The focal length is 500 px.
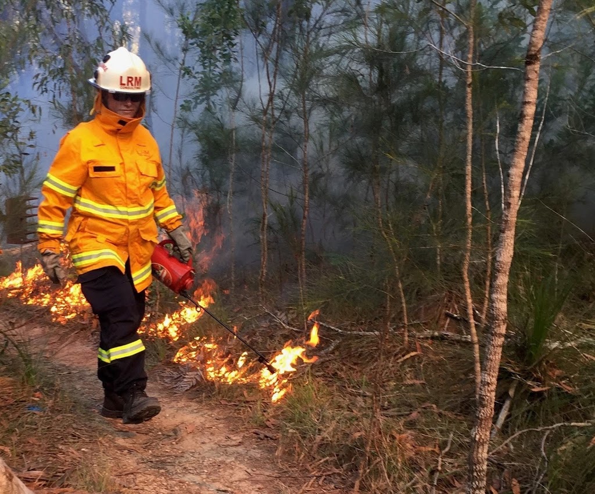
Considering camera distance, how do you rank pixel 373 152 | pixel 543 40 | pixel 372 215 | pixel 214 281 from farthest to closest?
pixel 214 281
pixel 373 152
pixel 372 215
pixel 543 40

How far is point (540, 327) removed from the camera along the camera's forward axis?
2762mm

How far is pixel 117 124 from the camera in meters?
2.81

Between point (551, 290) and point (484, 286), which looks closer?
point (551, 290)

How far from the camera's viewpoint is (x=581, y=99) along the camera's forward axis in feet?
16.6

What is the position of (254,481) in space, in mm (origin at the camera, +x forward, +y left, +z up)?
(2463, 211, -1144)

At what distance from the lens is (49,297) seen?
18.3 ft

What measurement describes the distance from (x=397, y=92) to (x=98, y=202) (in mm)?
2779

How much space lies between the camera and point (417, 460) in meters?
2.46

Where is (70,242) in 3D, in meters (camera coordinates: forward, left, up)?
(2.82, 1.27, 0.02)

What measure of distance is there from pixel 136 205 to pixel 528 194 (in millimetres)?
3589

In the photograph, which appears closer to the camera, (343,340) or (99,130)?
(99,130)

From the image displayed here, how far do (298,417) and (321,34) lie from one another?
3.66 meters

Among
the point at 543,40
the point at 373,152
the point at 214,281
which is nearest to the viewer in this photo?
the point at 543,40

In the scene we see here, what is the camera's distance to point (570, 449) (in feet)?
7.28

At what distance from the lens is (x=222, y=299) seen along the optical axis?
5578mm

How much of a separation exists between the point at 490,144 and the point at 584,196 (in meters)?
1.00

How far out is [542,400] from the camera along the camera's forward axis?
2771 millimetres

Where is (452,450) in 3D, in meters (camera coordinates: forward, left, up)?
(2.57, -0.79, -1.03)

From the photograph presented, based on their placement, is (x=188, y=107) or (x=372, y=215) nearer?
(x=372, y=215)

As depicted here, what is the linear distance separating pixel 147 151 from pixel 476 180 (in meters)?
2.93

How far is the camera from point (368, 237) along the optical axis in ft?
13.5

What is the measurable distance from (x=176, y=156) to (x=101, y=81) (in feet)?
15.3
